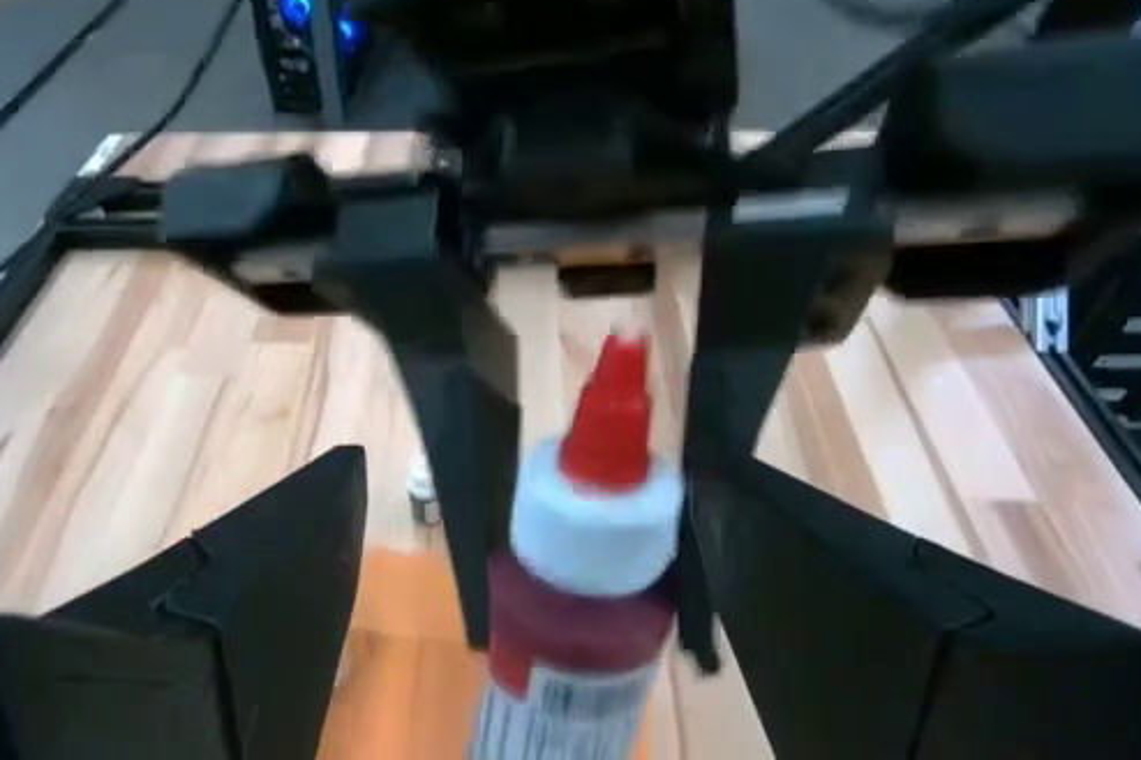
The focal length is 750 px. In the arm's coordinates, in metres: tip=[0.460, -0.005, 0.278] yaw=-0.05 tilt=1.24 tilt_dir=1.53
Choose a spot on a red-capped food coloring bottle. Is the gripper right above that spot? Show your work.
Red-capped food coloring bottle: at (583, 601)
Going straight down, the gripper lands at: (534, 533)
Offset right in the picture ≈ 0.007 m
Offset up in the picture ≈ -0.006 m
Picture right, in the arm's axes = (cos(yaw), sin(yaw)) = (cos(-0.05), sin(-0.05)) = (0.999, -0.050)
Picture up, in the arm's axes = (-sin(yaw), cos(yaw)) = (0.050, 0.999)
Move = offset right × picture right + offset up × picture up = 0.007 × (0.999, -0.050) + (-0.006) × (0.050, 0.999) = (0.007, -0.006) m
Target = tip + move = (0.460, -0.005) + (0.007, -0.006) = (0.467, -0.011) m
Distance to move = √(0.007² + (-0.006)²) = 0.009 m
Lined up (within 0.02 m)? 0.009 < 0.02, so yes
